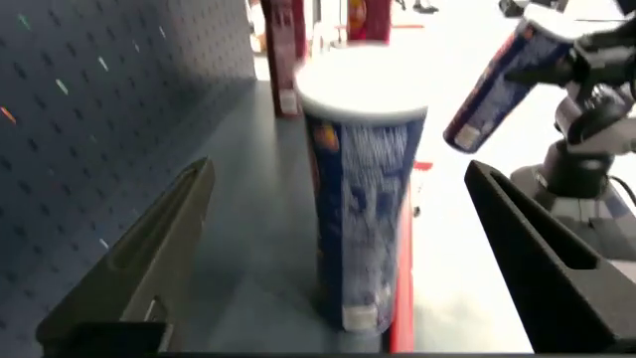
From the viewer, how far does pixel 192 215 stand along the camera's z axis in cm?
10.4

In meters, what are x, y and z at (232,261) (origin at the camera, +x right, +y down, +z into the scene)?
(-0.086, 0.078, 0.331)

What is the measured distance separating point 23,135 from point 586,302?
0.343m

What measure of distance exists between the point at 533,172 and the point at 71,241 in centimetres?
65.3

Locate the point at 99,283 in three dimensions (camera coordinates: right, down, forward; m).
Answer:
(-0.049, 0.022, 0.072)

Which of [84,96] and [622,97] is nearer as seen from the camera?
[84,96]

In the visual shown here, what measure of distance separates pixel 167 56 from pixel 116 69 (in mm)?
84

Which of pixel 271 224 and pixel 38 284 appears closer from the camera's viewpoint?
pixel 38 284

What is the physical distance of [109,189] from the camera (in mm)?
328

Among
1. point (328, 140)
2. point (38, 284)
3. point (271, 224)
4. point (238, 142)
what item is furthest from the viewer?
point (238, 142)

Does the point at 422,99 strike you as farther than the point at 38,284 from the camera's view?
No

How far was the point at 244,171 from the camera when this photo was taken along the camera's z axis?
1.462 ft

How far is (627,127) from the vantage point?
0.425 meters

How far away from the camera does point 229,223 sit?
371mm

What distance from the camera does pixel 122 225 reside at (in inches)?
13.61

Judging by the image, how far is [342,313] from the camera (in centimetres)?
25.0

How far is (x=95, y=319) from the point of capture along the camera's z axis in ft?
0.212

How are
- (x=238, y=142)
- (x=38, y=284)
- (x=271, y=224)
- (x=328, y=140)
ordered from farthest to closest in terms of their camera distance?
(x=238, y=142)
(x=271, y=224)
(x=38, y=284)
(x=328, y=140)

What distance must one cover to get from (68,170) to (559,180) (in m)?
0.637

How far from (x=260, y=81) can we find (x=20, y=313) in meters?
0.518

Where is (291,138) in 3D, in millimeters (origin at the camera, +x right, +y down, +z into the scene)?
(-39, -72, 506)

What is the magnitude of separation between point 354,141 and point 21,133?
0.861ft

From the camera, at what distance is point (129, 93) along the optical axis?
0.345 metres
